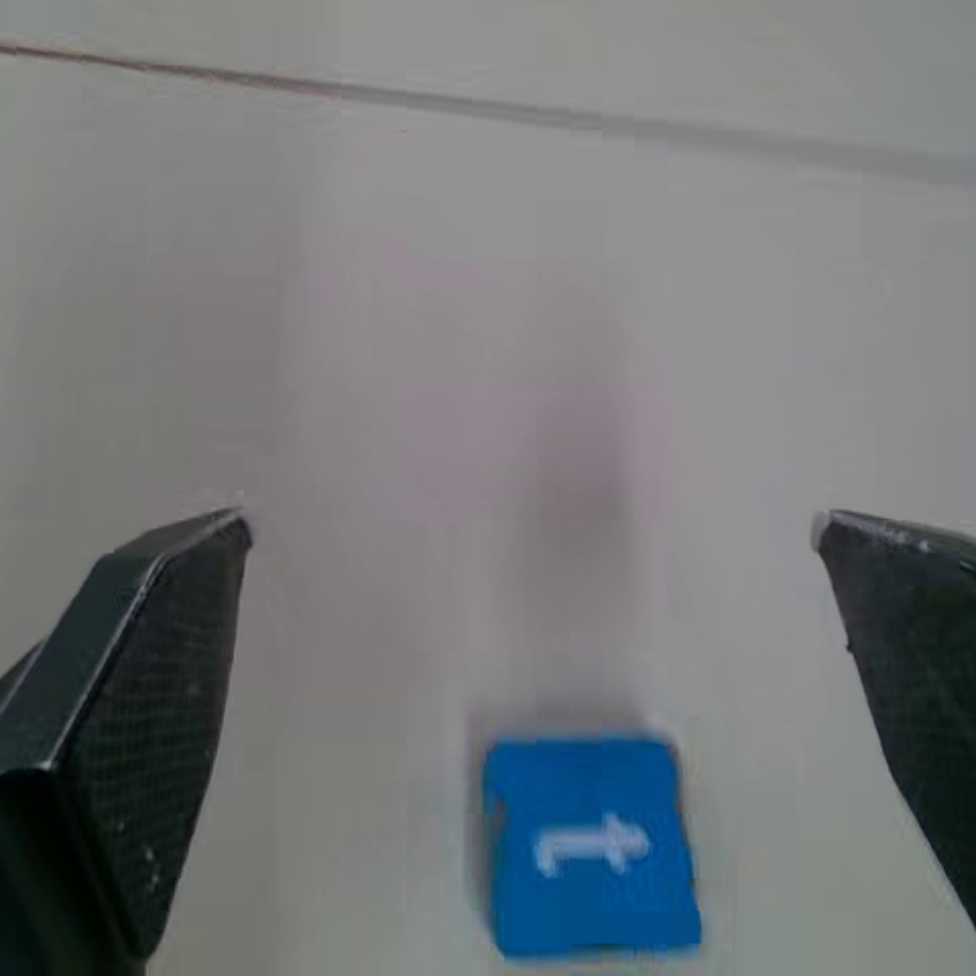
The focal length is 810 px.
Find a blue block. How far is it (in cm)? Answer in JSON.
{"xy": [584, 822], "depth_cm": 12.3}
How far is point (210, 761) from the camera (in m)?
0.080
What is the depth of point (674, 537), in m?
0.143
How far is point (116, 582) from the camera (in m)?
0.073
